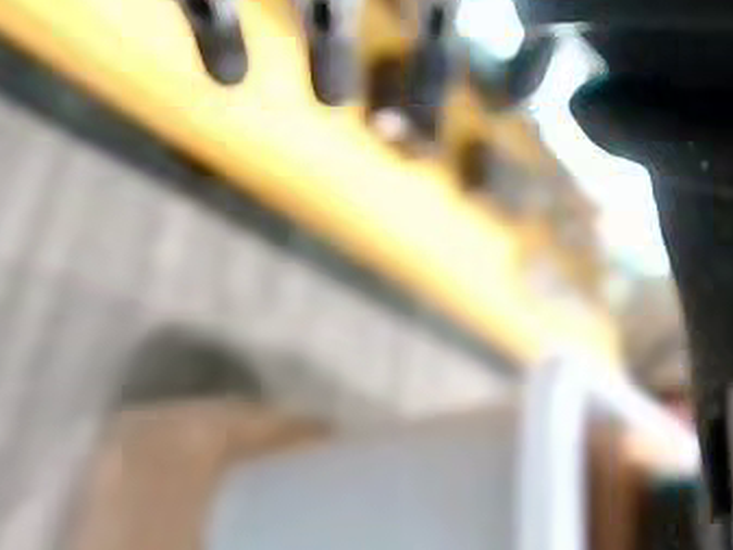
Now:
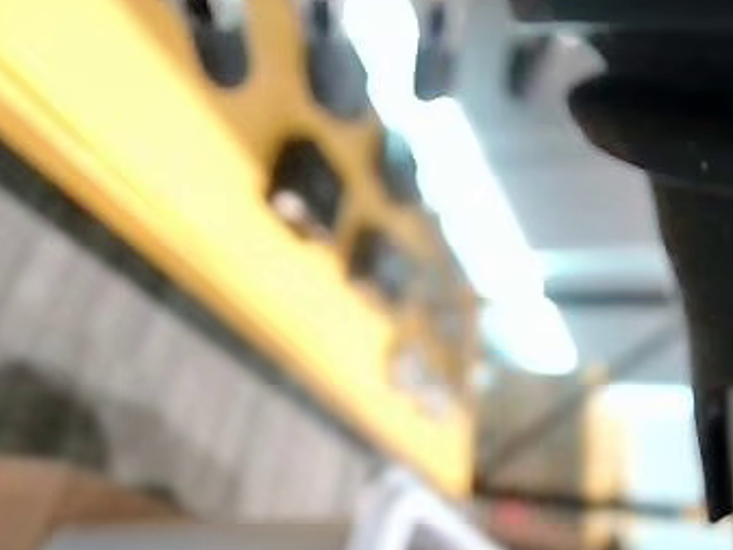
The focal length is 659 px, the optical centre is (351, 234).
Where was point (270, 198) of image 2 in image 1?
[372, 119]
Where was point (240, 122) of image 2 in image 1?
hidden
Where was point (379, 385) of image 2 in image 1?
[513, 299]
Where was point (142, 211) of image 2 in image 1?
[250, 150]
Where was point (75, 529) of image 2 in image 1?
[250, 459]
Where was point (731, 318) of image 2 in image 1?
on the gripper
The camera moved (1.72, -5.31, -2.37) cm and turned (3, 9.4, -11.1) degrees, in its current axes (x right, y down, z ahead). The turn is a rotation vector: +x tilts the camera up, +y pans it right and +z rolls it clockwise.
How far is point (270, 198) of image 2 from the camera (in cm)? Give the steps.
In image 1: (372, 119)
Lens distortion: small
With the camera's turn undone = (372, 119) rotated by (-3, -9.4, 11.1) degrees = (283, 149)
Parallax in y = 149 - 198 = -49 px
Pixels from centre = 149 - 234 = -85 px
Depth = (focal length * move down - pixels from centre * move ahead) / parallax = (659 * (-5.31) - (-85) * (-2.37)) / (-49) = (-3499.29 - 201.45) / (-49) = -3700.74 / (-49) = 75.5 cm
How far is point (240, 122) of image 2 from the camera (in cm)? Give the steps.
In image 1: hidden, so can't triangulate
Estimated depth: about 73.9 cm
